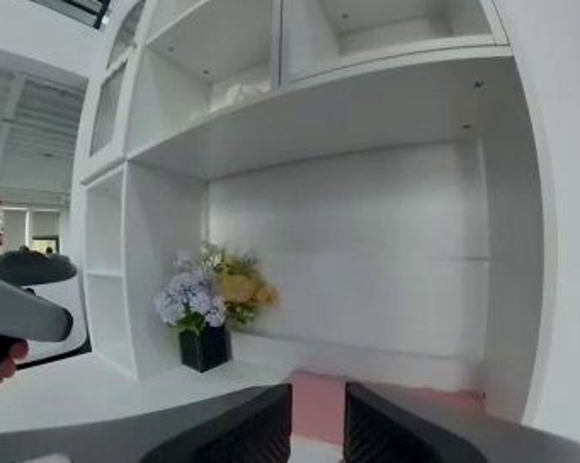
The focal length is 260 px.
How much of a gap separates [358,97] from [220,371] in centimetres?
77.6

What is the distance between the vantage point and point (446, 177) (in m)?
0.553

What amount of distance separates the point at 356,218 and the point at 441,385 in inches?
18.89

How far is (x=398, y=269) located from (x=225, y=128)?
21.05 inches

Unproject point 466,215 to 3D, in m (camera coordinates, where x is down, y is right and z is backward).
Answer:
(-0.048, 0.415, -0.524)

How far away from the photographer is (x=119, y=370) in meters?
0.655

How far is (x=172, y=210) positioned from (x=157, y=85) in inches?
16.35

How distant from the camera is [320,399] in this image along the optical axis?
1.700 feet

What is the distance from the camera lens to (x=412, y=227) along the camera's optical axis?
0.583 m

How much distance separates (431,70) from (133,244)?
0.828 meters

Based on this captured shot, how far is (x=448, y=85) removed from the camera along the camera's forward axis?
39.0 centimetres

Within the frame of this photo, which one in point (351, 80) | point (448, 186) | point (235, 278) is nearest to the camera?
point (351, 80)

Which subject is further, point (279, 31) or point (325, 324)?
point (325, 324)

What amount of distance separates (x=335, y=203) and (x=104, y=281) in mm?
874

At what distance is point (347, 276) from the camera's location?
0.648 meters

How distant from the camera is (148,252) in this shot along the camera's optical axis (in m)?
0.740

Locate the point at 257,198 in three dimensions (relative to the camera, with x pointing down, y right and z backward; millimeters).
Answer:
(-103, -100, -798)

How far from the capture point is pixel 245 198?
2.689ft

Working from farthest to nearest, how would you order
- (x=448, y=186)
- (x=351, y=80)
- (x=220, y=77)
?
1. (x=220, y=77)
2. (x=448, y=186)
3. (x=351, y=80)

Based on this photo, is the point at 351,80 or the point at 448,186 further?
the point at 448,186

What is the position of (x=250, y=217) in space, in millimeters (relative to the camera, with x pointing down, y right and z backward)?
(-46, -122, -804)

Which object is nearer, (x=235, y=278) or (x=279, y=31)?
(x=279, y=31)

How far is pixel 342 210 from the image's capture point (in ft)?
2.196
